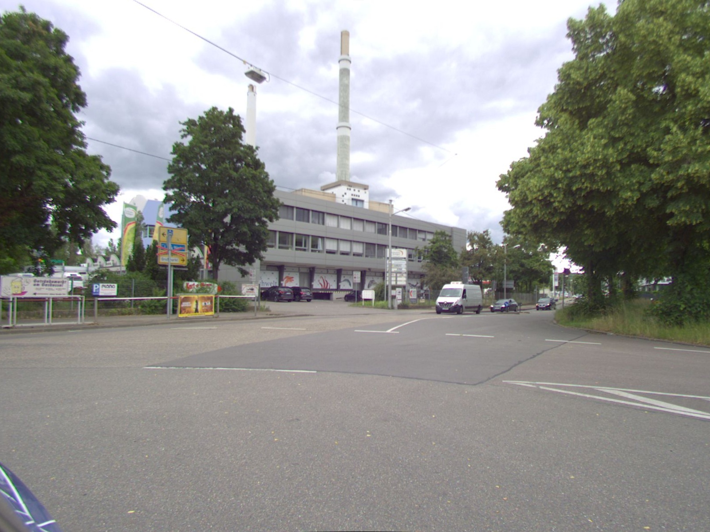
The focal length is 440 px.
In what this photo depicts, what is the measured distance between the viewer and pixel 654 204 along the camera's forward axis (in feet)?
48.0

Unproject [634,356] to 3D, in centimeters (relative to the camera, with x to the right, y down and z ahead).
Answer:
(627, 198, 984)

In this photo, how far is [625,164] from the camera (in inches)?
619

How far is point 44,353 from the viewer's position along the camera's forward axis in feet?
29.9

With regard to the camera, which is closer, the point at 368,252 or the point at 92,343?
the point at 92,343

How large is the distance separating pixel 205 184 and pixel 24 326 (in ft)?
40.0

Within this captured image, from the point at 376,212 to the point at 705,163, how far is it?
5170 cm

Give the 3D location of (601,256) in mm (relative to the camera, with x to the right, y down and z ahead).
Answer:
(13918, -528, 24826)

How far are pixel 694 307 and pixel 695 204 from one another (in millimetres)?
3968

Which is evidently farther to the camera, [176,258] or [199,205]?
[199,205]

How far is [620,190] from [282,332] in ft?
40.3

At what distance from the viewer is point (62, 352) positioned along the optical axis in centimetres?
908

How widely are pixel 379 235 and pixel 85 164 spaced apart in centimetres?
4719

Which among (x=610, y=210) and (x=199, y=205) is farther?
(x=199, y=205)

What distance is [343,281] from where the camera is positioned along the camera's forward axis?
62.7 metres

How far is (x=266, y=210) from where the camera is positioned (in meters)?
26.2

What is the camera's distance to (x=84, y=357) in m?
8.70

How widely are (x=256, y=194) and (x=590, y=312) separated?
65.4 feet

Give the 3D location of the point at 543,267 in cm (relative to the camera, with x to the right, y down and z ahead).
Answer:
(3050, 25, 7110)

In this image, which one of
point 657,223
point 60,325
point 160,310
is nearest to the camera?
point 60,325

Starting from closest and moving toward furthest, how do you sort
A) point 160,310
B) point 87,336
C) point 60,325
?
point 87,336, point 60,325, point 160,310

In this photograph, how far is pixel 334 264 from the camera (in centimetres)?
5762

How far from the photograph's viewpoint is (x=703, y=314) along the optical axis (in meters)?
15.2
